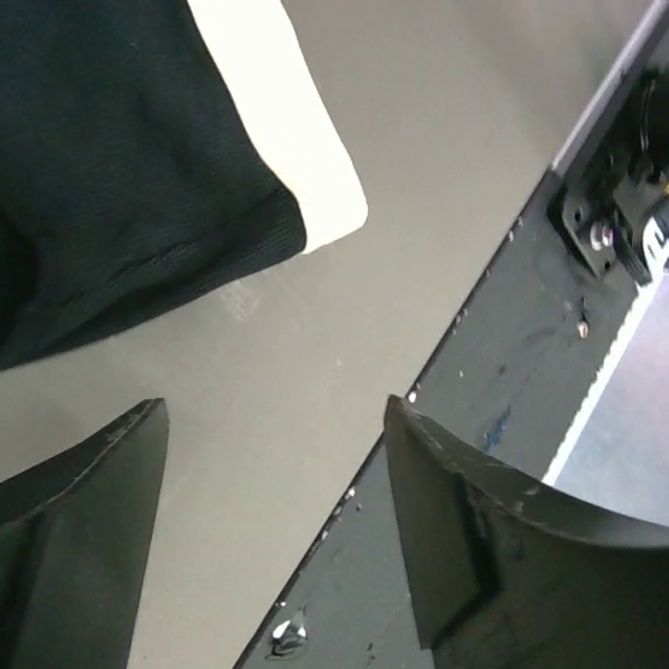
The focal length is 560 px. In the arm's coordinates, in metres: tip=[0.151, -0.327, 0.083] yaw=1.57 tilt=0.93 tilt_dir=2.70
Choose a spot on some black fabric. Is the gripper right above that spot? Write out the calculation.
Black fabric: at (46, 176)
Where the gripper would land: (187, 385)
Gap right in the picture ≈ -0.049 m
Gap up in the picture ≈ 0.070 m
Picture right, in the arm's axes = (cos(yaw), sin(yaw)) = (cos(1.57), sin(1.57)) = (0.001, 1.000)
Picture up, in the arm's axes = (-sin(yaw), cos(yaw)) = (-1.000, 0.001)
Move = gap right × picture right + gap up × picture up = -0.049 × (0.001, 1.000) + 0.070 × (-1.000, 0.001) = (-0.070, -0.049) m
Goal = tip + move = (0.151, -0.327) + (-0.070, -0.049) = (0.081, -0.376) m
Distance to move = √((-0.070)² + (-0.049)²) = 0.085 m
Lined up (within 0.02 m)? 0.085 ≥ 0.02, so no
